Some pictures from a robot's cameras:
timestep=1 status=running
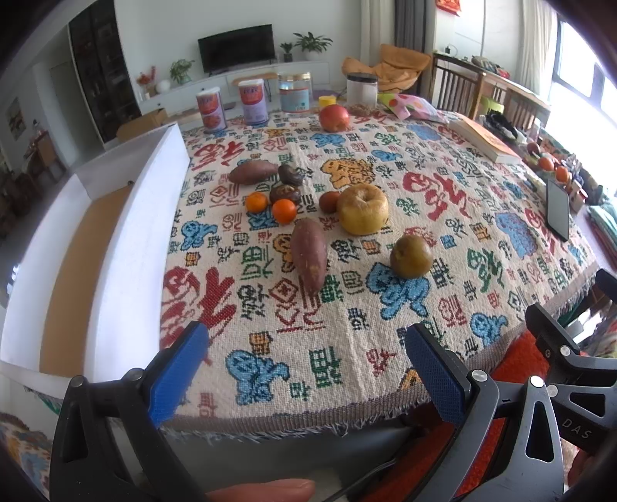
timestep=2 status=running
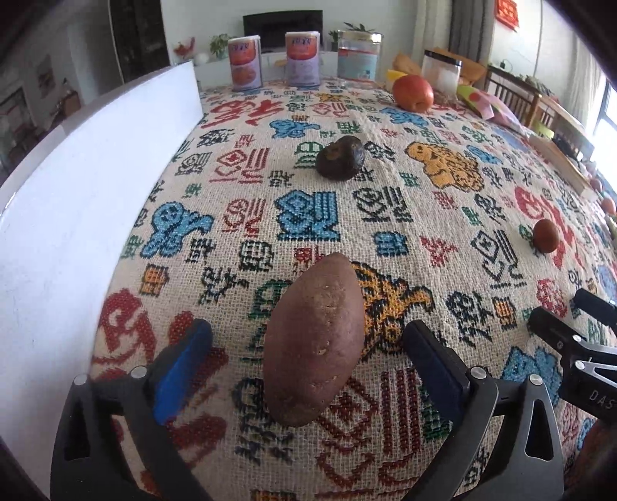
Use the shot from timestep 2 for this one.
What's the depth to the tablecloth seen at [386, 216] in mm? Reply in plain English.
The depth of the tablecloth seen at [386, 216] is 160 millimeters.
